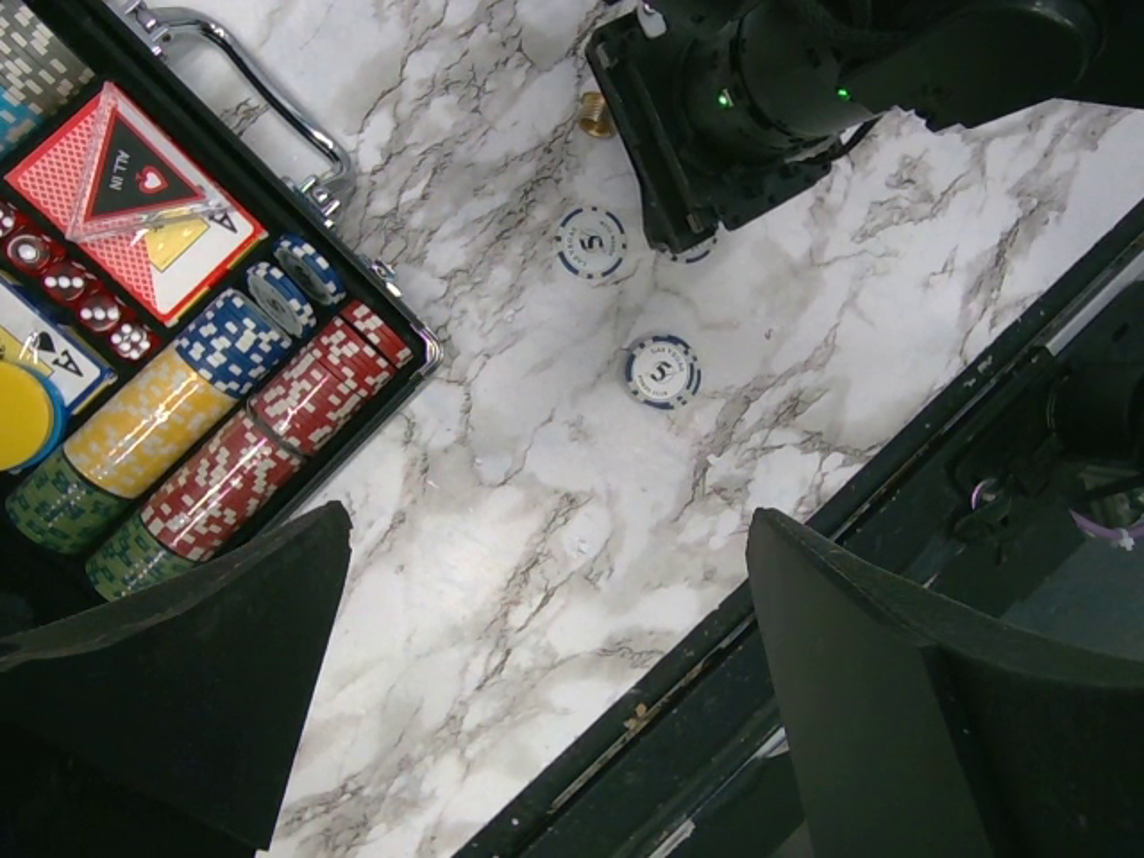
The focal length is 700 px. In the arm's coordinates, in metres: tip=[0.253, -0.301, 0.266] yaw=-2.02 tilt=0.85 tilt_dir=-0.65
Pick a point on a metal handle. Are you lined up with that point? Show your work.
Metal handle: at (328, 197)
Spot straight below the gripper: (468, 452)
Error right in the picture ≈ -0.070 m
Error up in the picture ≈ 0.128 m
Picture right, in the arm's axes = (cos(yaw), sin(yaw)) = (cos(-2.02), sin(-2.02)) = (-0.434, -0.901)
Picture up, in the arm's axes = (-sin(yaw), cos(yaw)) = (0.901, -0.434)
Move = error right × picture right + error up × picture up = -0.070 × (-0.434, -0.901) + 0.128 × (0.901, -0.434) = (0.146, 0.008) m
New position = tip + move = (0.253, -0.301) + (0.146, 0.008) = (0.399, -0.293) m
Length of the move = √(0.146² + 0.008²) = 0.146 m
Lined up (within 0.02 m)? 0.146 ≥ 0.02, so no
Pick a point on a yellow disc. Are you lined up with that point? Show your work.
Yellow disc: at (29, 415)
Spot straight below the gripper: (468, 452)
Error right in the picture ≈ -0.199 m
Error up in the picture ≈ 0.022 m
Picture right, in the arm's axes = (cos(yaw), sin(yaw)) = (cos(-2.02), sin(-2.02)) = (-0.434, -0.901)
Picture up, in the arm's axes = (-sin(yaw), cos(yaw)) = (0.901, -0.434)
Move = error right × picture right + error up × picture up = -0.199 × (-0.434, -0.901) + 0.022 × (0.901, -0.434) = (0.106, 0.170) m
New position = tip + move = (0.253, -0.301) + (0.106, 0.170) = (0.359, -0.131) m
Length of the move = √(0.106² + 0.170²) = 0.200 m
Lined up (within 0.02 m)? 0.200 ≥ 0.02, so no
